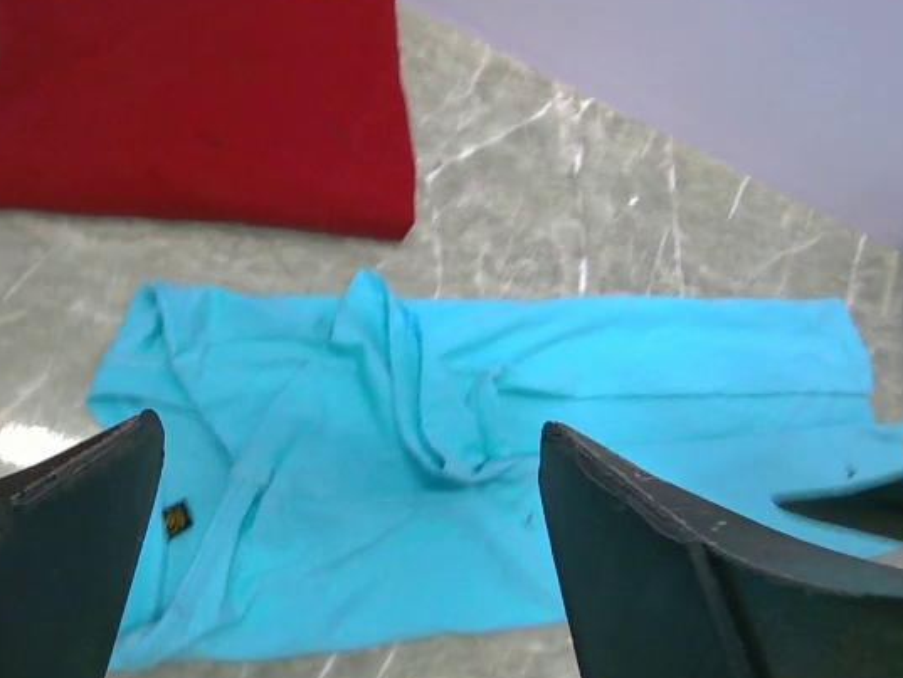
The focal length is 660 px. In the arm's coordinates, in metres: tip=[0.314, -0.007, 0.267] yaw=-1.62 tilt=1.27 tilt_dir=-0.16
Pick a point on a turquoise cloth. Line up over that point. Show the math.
Turquoise cloth: at (355, 433)
Spot straight below the gripper: (214, 536)
Gap right in the image ≈ 0.081 m
Gap up in the image ≈ 0.067 m
Image right, in the arm's axes = (cos(yaw), sin(yaw)) = (cos(-1.62), sin(-1.62)) = (-0.049, -0.999)
Image up, in the arm's axes = (-sin(yaw), cos(yaw)) = (0.999, -0.049)
Move = gap right · image right + gap up · image up = 0.081 · (-0.049, -0.999) + 0.067 · (0.999, -0.049) = (0.063, -0.084) m
Goal = tip + move = (0.314, -0.007) + (0.063, -0.084) = (0.377, -0.091) m
Distance to move = √(0.063² + (-0.084)²) = 0.105 m
Lined up to begin with (within 0.02 m)? 0.105 ≥ 0.02, so no
